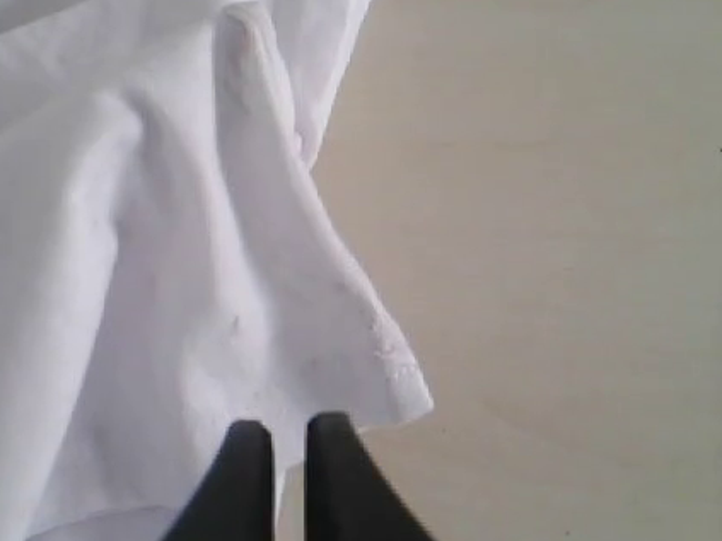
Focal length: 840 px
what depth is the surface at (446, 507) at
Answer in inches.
8.9

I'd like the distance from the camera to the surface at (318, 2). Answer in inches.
8.9

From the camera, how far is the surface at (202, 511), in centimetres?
8.9

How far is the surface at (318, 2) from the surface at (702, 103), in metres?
0.111

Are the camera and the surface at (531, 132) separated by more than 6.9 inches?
yes

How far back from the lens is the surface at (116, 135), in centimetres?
17.6

